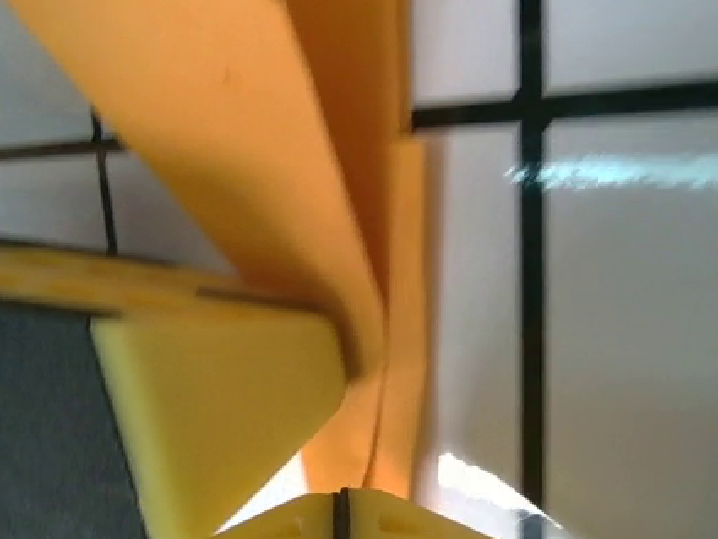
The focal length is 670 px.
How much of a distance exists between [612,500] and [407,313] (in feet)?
0.12

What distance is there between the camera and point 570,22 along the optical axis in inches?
3.21

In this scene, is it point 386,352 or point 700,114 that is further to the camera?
point 386,352

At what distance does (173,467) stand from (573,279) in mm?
57

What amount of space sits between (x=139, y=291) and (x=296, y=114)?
0.04 metres

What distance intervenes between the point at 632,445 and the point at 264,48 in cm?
7.4

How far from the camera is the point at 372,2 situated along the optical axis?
3.72 inches

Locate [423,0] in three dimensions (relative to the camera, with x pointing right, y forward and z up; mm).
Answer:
(9, 92, 37)

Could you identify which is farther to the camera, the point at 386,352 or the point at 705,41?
the point at 386,352

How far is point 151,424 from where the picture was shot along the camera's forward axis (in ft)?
0.27

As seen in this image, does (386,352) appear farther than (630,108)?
Yes

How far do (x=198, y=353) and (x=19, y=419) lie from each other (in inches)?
0.92

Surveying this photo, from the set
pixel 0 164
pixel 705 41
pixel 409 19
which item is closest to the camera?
pixel 705 41

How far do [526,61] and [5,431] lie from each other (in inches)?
3.16

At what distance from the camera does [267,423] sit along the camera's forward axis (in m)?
0.10

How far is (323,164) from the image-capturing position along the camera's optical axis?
0.323 feet

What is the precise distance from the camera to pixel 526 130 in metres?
0.09

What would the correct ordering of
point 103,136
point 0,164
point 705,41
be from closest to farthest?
point 705,41, point 103,136, point 0,164

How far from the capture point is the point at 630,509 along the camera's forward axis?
89mm

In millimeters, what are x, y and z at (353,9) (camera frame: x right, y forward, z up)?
(-1, 96, 37)

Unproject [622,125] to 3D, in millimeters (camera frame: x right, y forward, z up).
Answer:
(31, 80, 17)

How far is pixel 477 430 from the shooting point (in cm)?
10.0

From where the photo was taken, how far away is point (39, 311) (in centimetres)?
7.9
